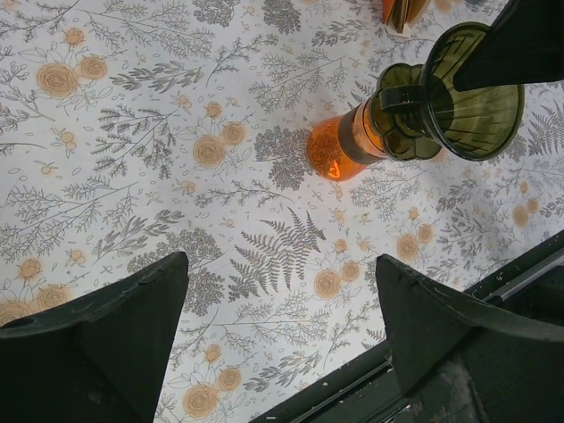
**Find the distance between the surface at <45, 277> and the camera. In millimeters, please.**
369 millimeters

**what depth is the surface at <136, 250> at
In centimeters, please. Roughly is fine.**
40 centimeters

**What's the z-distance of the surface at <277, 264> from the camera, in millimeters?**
459 millimeters

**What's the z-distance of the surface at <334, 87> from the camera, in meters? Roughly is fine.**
0.51 meters

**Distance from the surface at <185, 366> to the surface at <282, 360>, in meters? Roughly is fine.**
0.12 meters

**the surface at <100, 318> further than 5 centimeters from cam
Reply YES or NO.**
YES

